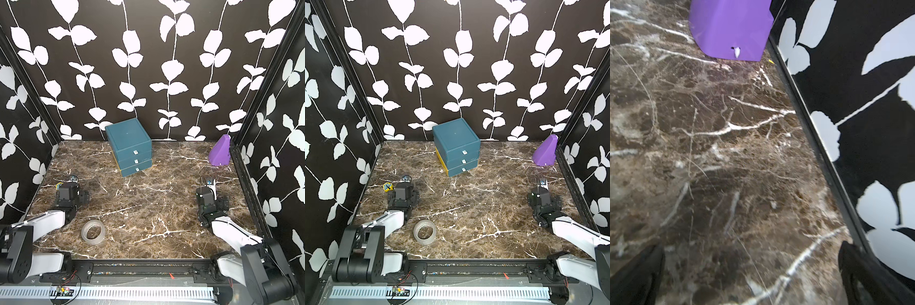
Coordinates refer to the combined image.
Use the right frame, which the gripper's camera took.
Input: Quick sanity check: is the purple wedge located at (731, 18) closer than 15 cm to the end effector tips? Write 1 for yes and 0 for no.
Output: 0
